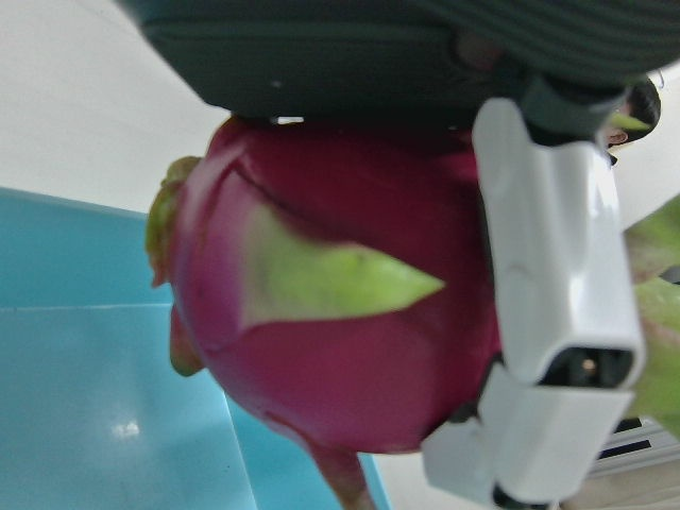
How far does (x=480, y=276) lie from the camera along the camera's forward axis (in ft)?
0.30

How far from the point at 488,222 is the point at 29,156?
331 millimetres

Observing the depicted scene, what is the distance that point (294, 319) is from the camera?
0.308ft

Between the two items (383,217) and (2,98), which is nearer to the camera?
(383,217)

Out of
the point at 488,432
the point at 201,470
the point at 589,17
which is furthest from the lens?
the point at 201,470

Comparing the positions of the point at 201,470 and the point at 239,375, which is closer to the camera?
the point at 239,375

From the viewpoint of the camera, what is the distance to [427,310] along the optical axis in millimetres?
91

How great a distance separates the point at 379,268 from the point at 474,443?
0.115ft

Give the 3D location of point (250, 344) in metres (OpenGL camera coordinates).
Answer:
(-0.018, -0.019, -0.099)

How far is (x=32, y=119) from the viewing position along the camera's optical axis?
1.086 feet

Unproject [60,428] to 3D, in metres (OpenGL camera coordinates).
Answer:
(-0.150, -0.094, -0.261)

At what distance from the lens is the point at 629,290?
0.07 meters

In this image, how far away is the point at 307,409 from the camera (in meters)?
0.10

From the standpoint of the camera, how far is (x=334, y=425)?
10.3 centimetres

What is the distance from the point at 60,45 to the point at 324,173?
38.8 cm

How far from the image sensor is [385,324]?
92 millimetres

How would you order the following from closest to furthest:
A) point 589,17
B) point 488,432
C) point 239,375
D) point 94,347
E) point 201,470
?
point 589,17
point 488,432
point 239,375
point 94,347
point 201,470

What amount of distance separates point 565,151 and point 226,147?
2.57 inches

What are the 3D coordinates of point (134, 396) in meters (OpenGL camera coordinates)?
(-0.131, -0.091, -0.311)

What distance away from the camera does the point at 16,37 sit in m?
0.35

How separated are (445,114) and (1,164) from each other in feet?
1.00

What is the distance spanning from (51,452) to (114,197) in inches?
7.29

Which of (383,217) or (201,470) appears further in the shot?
(201,470)
